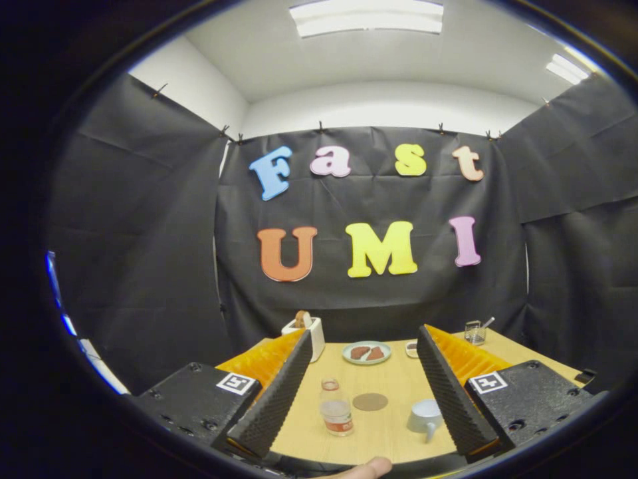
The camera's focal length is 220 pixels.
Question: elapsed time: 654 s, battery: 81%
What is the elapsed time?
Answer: The elapsed time is 654 s.

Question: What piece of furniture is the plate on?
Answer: Table

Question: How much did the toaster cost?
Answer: Can't tell from the photo

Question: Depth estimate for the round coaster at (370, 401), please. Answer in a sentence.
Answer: It's about 0.397 metres away.

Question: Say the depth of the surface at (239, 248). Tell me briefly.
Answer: 1.154 metres.

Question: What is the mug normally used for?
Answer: Holding drinks

